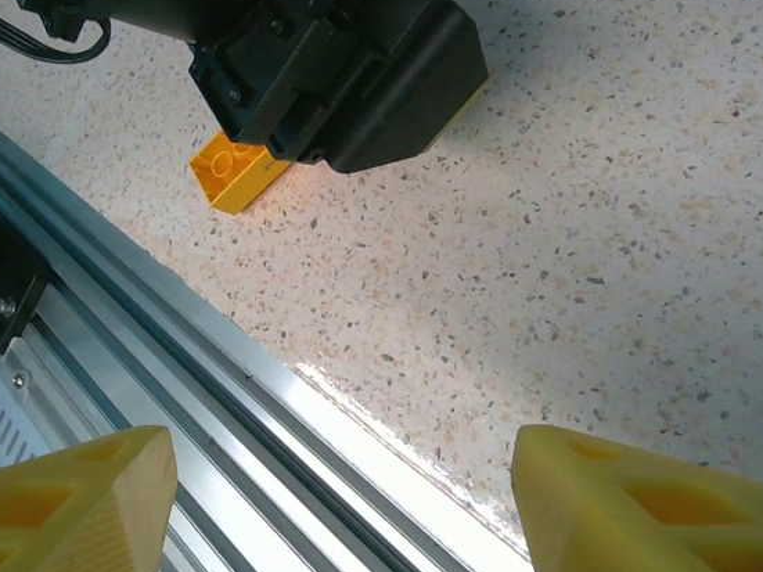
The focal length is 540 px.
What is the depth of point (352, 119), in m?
0.167
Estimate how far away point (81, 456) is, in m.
0.077
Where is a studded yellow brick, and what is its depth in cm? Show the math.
Location: (233, 171)
Edge pixels: (209, 141), (260, 195)
Span in the image = √((260 − 209)² + (195 − 141)²) = 74 px
Actual span ≈ 3.7 cm
Distance from the camera = focal length × actual span ÷ span in the image = 540 × 3.7 ÷ 74 = 27.0 cm
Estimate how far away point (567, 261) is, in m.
0.199
